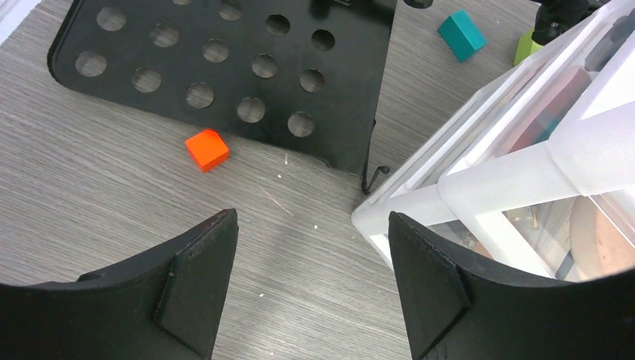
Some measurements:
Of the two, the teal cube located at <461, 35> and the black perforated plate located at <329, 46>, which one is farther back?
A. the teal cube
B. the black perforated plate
A
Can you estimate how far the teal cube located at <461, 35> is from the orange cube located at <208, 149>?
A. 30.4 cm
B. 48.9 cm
A
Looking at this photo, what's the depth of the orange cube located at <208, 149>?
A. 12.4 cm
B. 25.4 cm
B
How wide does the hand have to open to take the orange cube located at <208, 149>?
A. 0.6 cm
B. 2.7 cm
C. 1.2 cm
B
